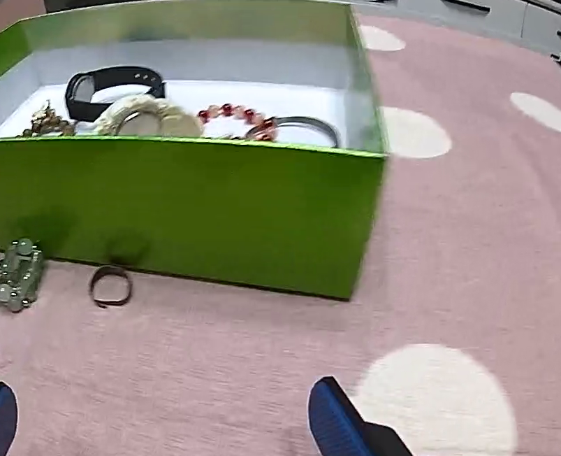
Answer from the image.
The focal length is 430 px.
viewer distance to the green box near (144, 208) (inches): 6
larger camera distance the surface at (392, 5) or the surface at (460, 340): surface at (392, 5)
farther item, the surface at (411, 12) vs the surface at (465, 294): surface at (411, 12)
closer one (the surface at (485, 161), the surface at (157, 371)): surface at (157, 371)
